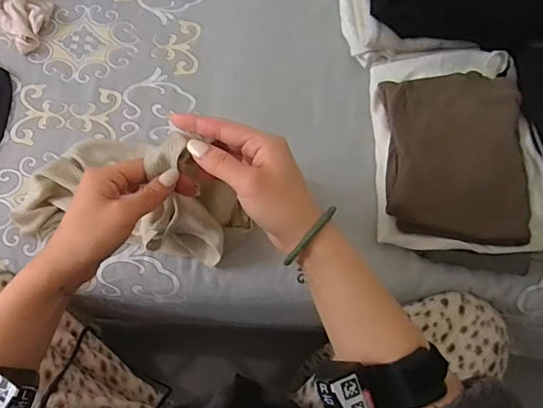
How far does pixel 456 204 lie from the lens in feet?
1.92

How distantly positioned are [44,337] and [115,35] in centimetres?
52.8

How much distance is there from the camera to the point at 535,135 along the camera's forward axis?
0.66 m

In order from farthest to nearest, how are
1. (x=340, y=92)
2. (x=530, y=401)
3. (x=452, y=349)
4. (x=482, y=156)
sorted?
(x=530, y=401) > (x=340, y=92) > (x=482, y=156) > (x=452, y=349)

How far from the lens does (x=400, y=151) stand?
0.61m

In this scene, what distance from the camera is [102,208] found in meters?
0.34

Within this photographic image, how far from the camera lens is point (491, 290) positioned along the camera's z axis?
0.60m

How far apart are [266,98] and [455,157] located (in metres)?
0.26

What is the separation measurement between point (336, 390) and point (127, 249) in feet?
1.14

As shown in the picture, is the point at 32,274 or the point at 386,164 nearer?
the point at 32,274

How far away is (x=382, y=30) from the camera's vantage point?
0.70m

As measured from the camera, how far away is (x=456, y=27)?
718 mm

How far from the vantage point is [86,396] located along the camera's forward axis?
51.7 centimetres

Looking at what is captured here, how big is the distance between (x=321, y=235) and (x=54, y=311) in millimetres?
223

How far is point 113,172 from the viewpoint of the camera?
36.2cm

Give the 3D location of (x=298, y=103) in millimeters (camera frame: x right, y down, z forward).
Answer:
(32, -142, 680)

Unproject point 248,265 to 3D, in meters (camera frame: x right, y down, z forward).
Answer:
(-0.033, 0.079, 0.570)

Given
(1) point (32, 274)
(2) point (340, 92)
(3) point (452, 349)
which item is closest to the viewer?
(1) point (32, 274)

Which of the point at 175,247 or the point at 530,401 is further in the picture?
the point at 530,401

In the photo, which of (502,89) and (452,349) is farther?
(502,89)

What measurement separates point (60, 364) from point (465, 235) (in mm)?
524

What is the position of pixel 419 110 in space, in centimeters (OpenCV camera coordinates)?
(18.9, -12.1, 65.0)

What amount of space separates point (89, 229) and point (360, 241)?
377 millimetres
